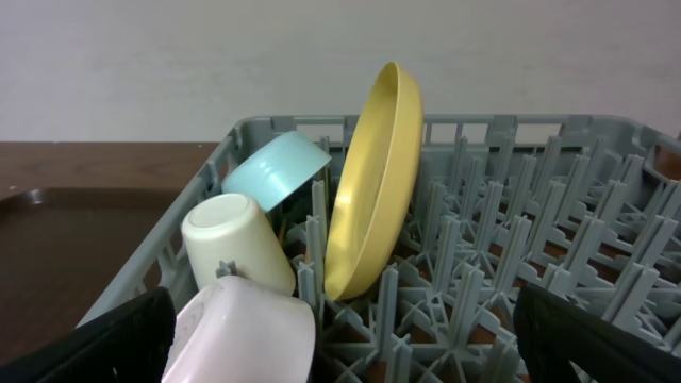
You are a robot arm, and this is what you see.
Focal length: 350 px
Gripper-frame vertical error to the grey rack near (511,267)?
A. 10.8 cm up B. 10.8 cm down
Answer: B
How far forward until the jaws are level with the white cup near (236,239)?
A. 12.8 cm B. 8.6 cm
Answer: A
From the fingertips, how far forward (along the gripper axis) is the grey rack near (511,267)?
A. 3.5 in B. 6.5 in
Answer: B
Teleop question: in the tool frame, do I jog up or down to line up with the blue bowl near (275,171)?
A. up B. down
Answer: B
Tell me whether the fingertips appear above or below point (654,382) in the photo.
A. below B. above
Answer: B
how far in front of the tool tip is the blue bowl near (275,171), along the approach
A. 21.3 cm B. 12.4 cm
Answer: A
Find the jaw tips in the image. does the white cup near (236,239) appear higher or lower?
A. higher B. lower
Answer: A
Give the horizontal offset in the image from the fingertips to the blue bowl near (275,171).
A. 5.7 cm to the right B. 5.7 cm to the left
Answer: B
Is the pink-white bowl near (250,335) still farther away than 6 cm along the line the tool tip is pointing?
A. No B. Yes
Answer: A
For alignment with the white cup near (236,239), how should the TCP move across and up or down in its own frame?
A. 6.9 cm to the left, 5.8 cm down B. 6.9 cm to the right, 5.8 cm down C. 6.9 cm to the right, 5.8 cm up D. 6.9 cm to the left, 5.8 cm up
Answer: A
